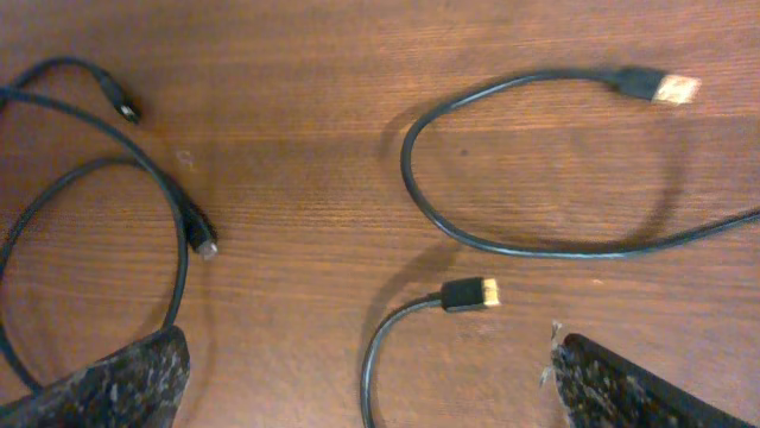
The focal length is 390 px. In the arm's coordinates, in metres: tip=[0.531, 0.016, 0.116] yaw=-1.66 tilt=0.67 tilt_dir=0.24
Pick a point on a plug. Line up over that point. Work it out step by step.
Plug: at (470, 293)
Spot straight below the gripper: (433, 314)
Error right in the image ≈ 0.021 m
Error up in the image ≈ 0.012 m
Image right, in the arm's axes = (cos(yaw), sin(yaw)) = (cos(-1.66), sin(-1.66)) = (-0.089, -0.996)
Image up, in the arm's axes = (-sin(yaw), cos(yaw)) = (0.996, -0.089)
Move = error right · image right + error up · image up = 0.021 · (-0.089, -0.996) + 0.012 · (0.996, -0.089) = (0.010, -0.022) m
Goal = tip + move = (0.531, 0.016) + (0.010, -0.022) = (0.541, -0.006) m
Distance to move = √(0.010² + (-0.022)²) = 0.024 m
Lined up already (within 0.02 m)? 0.024 ≥ 0.02, so no
